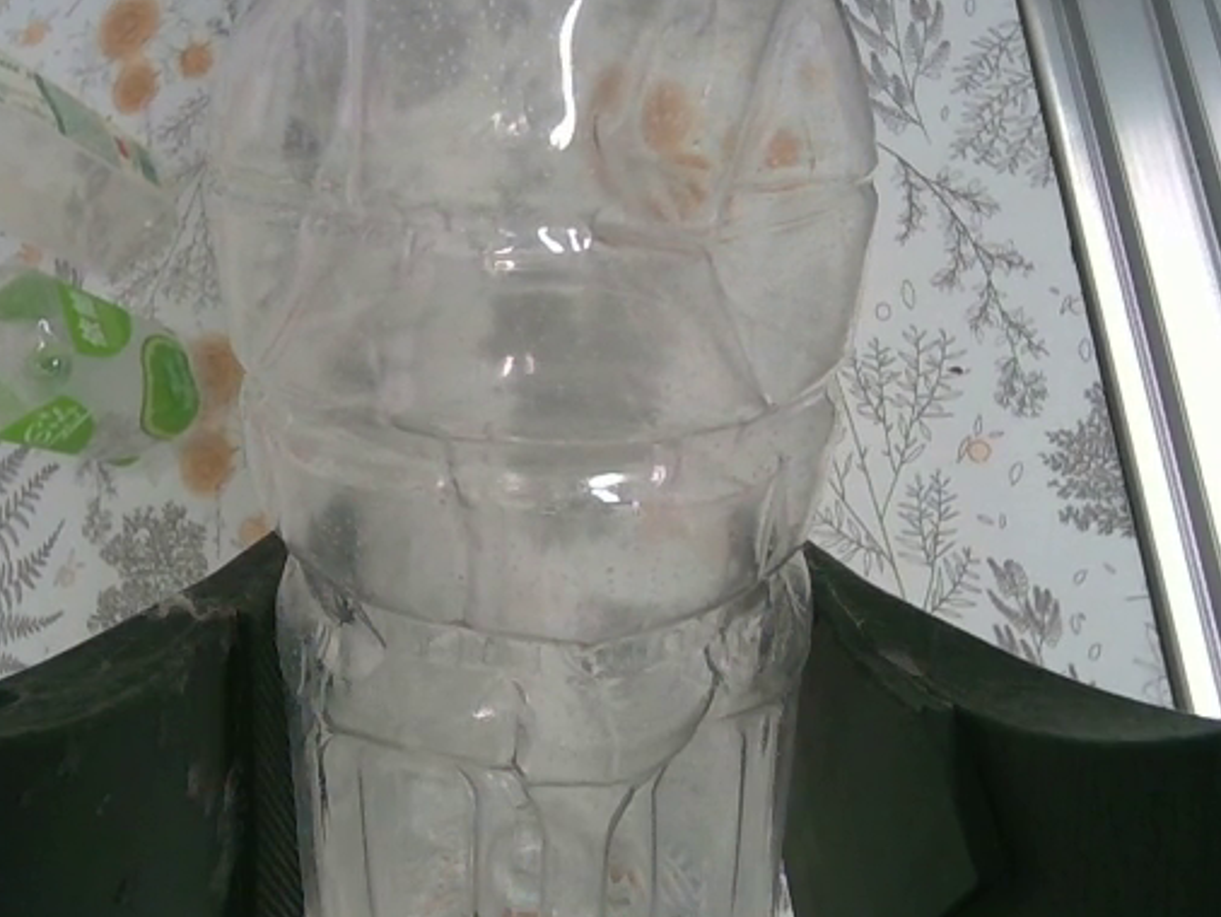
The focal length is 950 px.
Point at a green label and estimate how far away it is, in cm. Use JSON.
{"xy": [172, 399], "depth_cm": 40.3}
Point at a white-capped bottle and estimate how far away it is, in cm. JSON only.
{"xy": [6, 355], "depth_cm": 33.6}
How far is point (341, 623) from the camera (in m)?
0.101
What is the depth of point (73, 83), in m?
0.517
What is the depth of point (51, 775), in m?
0.060
